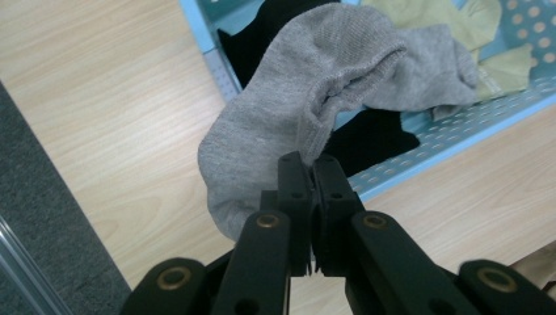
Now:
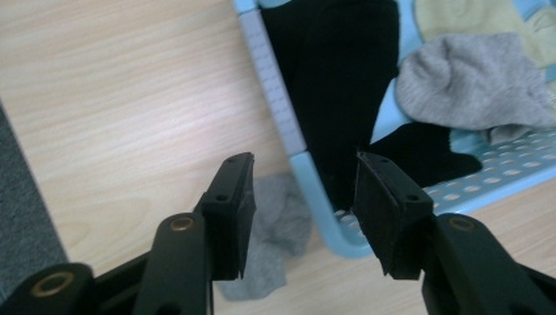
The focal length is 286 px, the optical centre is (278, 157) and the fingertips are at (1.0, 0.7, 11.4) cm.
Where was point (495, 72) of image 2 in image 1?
[429, 60]
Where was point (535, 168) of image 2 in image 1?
[454, 142]
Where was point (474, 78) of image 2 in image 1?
[412, 67]
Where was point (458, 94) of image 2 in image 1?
[401, 82]
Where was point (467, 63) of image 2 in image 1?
[406, 55]
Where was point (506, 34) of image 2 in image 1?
[438, 26]
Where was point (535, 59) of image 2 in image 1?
[467, 43]
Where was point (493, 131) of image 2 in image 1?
[435, 110]
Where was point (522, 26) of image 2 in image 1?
[456, 14]
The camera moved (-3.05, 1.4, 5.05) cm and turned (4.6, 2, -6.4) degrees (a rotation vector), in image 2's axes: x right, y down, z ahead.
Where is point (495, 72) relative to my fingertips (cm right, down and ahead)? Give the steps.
Same point in image 1: (429, 60)
Lens distortion: small
Without the rotation = (429, 60) rotated by (-4.6, -2, 6.4) degrees = (422, 102)
Parallax in x = 422 - 495 = -73 px
Pixels from centre = 422 - 278 = 144 px
Depth = (focal length * move right - pixels from centre * move ahead) / parallax = (286 * (-3.05) - 144 * 5.05) / (-73) = (-872.3 - 727.2) / (-73) = -1599.5 / (-73) = 21.9 cm
Right of the camera ~ 16.8 cm
Down from the camera ~ -6.6 cm
Offset = (right, down, depth) - fingertips = (16.8, -6.6, 21.9) - (1.0, 0.7, 11.4) = (15.8, -7.3, 10.5) cm
If I closed now, would that point be between the fingertips? no
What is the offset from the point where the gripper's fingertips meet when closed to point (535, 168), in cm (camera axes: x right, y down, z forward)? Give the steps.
Same point in image 1: (454, 142)
Lens distortion: small
Without the rotation = (454, 142) rotated by (-4.6, -2, 6.4) degrees = (440, 184)
Parallax in x = 440 - 535 = -95 px
Pixels from centre = 440 - 278 = 162 px
Depth = (focal length * move right - pixels from centre * move ahead) / parallax = (286 * (-3.05) - 162 * 5.05) / (-95) = (-872.3 - 818.1) / (-95) = -1690.4 / (-95) = 17.8 cm
Right of the camera ~ 16.2 cm
Down from the camera ~ 0.7 cm
Offset = (right, down, depth) - fingertips = (16.2, 0.7, 17.8) - (1.0, 0.7, 11.4) = (15.2, 0.0, 6.4) cm
If I closed now, would that point be between the fingertips? no
